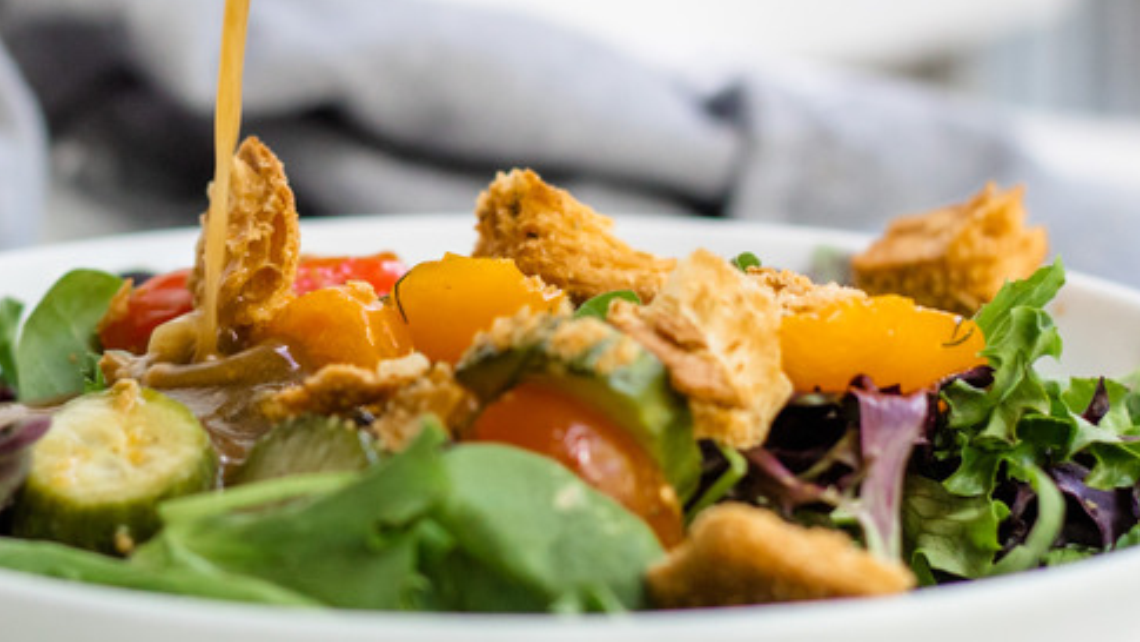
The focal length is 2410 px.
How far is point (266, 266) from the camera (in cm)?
35.4
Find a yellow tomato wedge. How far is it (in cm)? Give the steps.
Location: (875, 344)
Endpoints: (781, 346), (983, 342)
Size in the image = sqrt((983 - 781)^2 + (346 - 342)^2) = 202 px
True size: about 2.7 cm
Depth = focal length * true size / size in the image = 2410 * 2.7 / 202 = 32.2 cm
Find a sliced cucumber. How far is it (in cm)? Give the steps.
Location: (591, 382)
Endpoints: (485, 332), (696, 443)
Size in the image = sqrt((696 - 485)^2 + (443 - 332)^2) = 238 px
True size: about 2.9 cm
Depth = focal length * true size / size in the image = 2410 * 2.9 / 238 = 29.4 cm
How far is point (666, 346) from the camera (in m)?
0.297
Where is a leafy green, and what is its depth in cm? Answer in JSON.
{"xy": [379, 537], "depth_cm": 26.9}
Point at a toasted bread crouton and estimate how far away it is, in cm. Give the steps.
Location: (767, 563)
Endpoints: (649, 567), (913, 574)
Size in the image = sqrt((913 - 649)^2 + (574 - 567)^2) = 264 px
True size: about 2.9 cm
Depth = focal length * true size / size in the image = 2410 * 2.9 / 264 = 26.5 cm
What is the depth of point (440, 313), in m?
0.338
